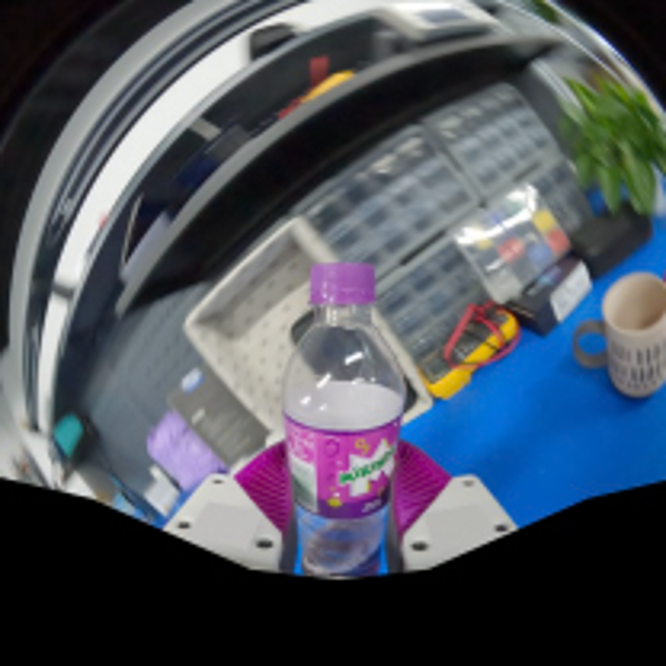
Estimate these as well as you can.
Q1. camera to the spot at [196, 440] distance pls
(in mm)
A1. About 517 mm.

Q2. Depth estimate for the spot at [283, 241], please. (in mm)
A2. Depth: 383 mm.

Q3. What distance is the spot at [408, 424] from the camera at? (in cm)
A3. That's 41.7 cm.

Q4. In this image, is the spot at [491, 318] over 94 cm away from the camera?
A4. No.

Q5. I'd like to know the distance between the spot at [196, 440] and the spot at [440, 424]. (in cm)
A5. Roughly 47.9 cm.

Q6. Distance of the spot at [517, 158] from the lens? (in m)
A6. Maybe 0.360 m.

